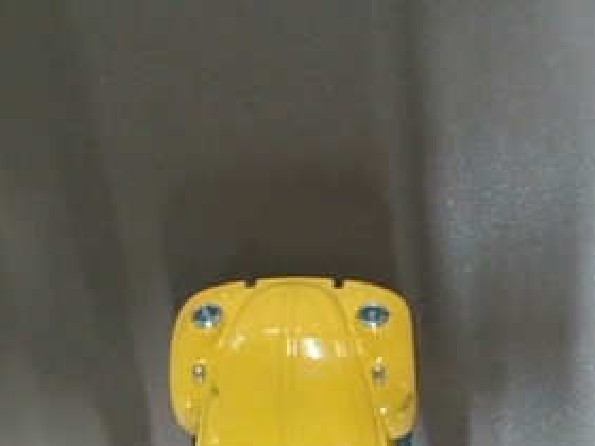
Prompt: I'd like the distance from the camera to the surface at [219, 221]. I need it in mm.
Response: Somewhere near 163 mm.

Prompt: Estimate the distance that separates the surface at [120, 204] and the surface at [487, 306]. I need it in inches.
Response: Somewhere around 3 in.

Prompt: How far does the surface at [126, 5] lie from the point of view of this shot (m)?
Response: It's 0.16 m away.

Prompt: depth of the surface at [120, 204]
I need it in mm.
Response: Depth: 164 mm.

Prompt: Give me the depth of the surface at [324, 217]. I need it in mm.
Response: Depth: 160 mm.

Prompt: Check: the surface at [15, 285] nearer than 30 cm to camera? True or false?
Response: True

